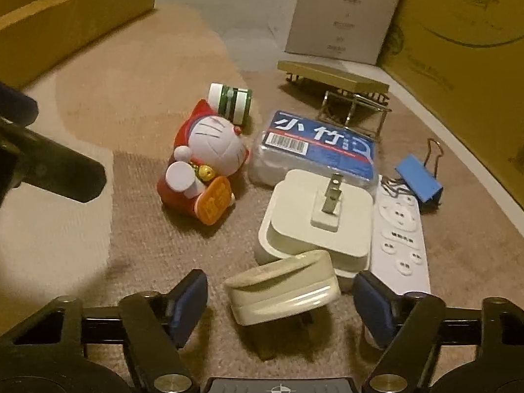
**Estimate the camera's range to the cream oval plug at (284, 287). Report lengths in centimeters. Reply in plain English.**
Relative to the camera, the cream oval plug at (284, 287) sits at a depth of 15.1 cm.

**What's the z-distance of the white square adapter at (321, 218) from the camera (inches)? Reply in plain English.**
The z-distance from the camera to the white square adapter at (321, 218) is 7.7 in.

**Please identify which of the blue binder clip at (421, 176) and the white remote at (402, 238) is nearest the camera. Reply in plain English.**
Between the blue binder clip at (421, 176) and the white remote at (402, 238), the lens is nearest to the white remote.

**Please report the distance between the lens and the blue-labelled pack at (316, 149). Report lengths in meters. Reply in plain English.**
The blue-labelled pack at (316, 149) appears at a camera distance of 0.240 m.

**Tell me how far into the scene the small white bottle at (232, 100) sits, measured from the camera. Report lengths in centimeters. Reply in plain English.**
From where the picture was taken, the small white bottle at (232, 100) is about 27.3 cm away.

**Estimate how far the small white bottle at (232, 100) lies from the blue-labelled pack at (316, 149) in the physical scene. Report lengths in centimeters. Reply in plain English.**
From the blue-labelled pack at (316, 149) to the small white bottle at (232, 100) it is 8.0 cm.

